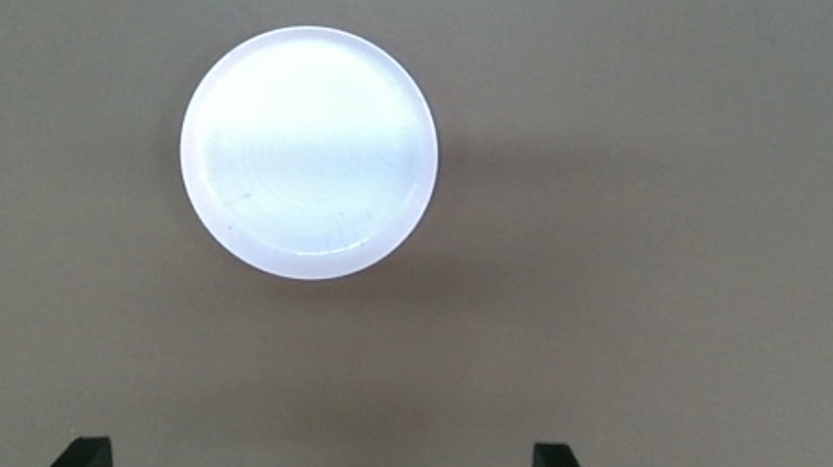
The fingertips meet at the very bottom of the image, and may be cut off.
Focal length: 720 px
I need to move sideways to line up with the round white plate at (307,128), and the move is 1.4 inches left.
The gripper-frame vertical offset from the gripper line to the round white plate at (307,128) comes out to 2.8 inches up.
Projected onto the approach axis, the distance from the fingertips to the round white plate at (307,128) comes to 14.8 inches.
